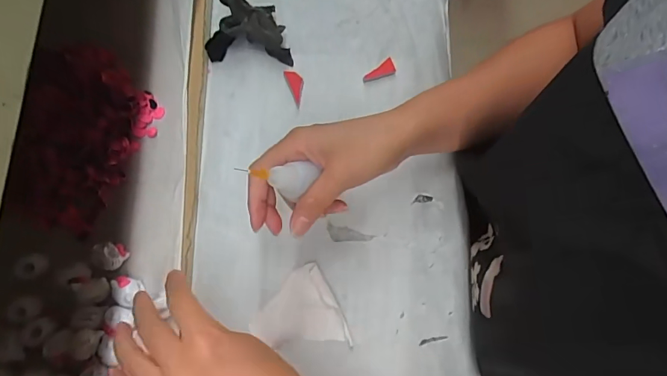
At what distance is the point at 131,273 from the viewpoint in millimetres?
352

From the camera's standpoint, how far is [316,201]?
0.941ft

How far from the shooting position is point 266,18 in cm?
41.9

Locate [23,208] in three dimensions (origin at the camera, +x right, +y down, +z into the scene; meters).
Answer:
(-0.261, 0.017, 0.357)

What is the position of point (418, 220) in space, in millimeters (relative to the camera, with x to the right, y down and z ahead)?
(75, 28, 371)

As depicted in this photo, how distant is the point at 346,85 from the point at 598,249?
27.6 cm

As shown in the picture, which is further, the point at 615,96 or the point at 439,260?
the point at 439,260

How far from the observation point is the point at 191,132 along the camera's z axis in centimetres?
39.4

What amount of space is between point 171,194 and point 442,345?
260 millimetres

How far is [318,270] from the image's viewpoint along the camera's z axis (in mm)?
352

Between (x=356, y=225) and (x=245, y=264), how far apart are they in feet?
0.34

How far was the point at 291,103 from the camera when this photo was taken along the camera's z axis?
0.41m

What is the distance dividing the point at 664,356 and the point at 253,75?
1.233 ft

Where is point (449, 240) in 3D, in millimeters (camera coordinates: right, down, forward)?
(99, 44, 362)

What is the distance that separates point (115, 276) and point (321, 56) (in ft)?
0.90

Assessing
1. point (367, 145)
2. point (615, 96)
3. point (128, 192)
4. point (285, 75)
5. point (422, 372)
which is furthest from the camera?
point (285, 75)

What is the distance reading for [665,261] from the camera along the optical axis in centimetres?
16.9

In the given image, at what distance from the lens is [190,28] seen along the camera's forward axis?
1.347ft

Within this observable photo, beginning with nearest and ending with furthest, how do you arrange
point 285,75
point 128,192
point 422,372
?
point 422,372 → point 128,192 → point 285,75

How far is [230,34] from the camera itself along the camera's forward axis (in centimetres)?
40.7

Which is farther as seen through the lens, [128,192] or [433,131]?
[128,192]

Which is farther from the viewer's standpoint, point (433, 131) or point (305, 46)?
point (305, 46)

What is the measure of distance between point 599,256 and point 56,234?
391mm
